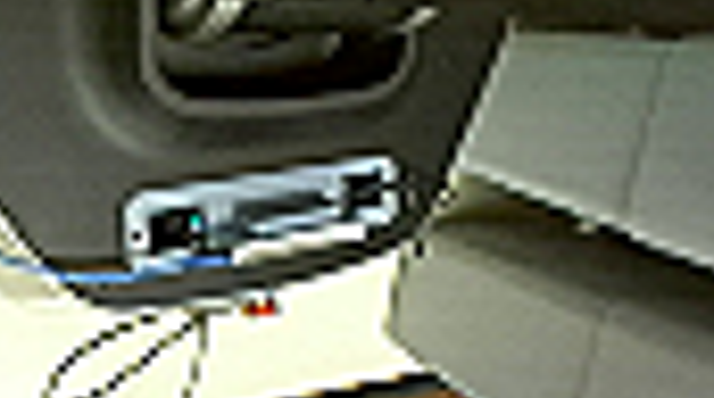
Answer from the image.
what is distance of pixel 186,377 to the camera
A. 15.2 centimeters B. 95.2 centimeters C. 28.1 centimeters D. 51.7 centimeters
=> B
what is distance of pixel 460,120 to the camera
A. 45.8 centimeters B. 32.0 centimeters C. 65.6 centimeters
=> C
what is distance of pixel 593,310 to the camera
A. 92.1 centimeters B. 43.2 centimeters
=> A
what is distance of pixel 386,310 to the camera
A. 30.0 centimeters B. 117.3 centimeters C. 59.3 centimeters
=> B
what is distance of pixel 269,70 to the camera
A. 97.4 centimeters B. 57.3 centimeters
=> B
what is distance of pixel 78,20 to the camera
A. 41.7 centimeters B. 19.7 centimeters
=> A
